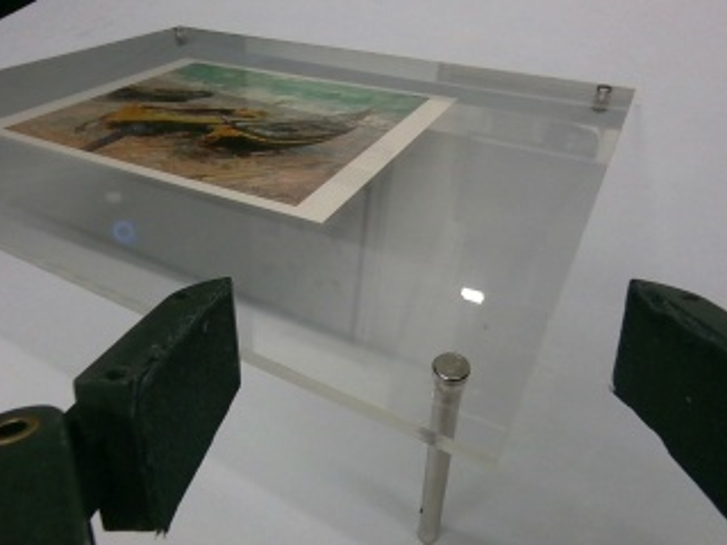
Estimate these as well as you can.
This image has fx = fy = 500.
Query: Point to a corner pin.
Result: (446, 443)
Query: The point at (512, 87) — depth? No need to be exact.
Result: Approximately 274 millimetres
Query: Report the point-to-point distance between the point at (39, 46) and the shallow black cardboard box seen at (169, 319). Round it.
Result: No shallow black cardboard box in view
